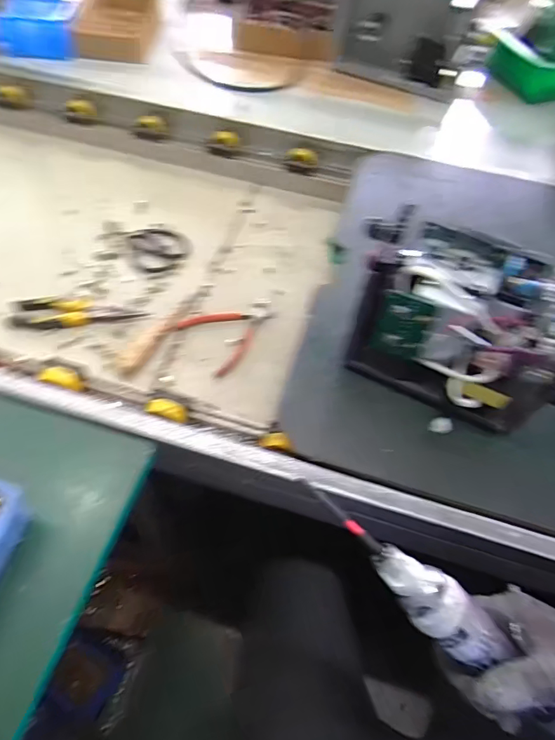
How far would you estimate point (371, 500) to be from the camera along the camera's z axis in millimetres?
499

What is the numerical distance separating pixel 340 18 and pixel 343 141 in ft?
1.067

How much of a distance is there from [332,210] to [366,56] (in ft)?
1.245

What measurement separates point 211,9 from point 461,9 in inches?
21.03

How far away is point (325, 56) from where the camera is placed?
905 millimetres

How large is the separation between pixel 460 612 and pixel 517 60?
1062mm

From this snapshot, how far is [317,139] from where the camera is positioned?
823mm

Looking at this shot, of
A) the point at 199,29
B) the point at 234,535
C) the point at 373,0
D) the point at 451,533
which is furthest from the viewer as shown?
the point at 199,29

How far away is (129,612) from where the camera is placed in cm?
99.2

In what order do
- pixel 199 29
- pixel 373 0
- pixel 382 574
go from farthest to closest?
1. pixel 199 29
2. pixel 373 0
3. pixel 382 574

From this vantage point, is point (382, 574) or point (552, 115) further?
point (552, 115)

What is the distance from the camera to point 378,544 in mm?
339

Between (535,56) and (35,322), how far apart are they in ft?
3.326

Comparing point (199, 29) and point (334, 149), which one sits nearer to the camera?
point (334, 149)

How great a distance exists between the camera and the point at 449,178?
0.785 meters

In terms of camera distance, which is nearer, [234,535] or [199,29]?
[234,535]

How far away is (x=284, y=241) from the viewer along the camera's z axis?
785 millimetres

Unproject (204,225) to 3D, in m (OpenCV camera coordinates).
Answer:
(-0.127, -0.246, 0.817)

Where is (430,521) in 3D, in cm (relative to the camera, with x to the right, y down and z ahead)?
(15.7, 15.7, 48.4)

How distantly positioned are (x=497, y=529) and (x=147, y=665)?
817mm

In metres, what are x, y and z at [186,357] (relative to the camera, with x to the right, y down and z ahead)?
(-0.133, -0.016, 0.684)

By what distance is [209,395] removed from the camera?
0.652 meters

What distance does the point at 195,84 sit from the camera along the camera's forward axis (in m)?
0.887
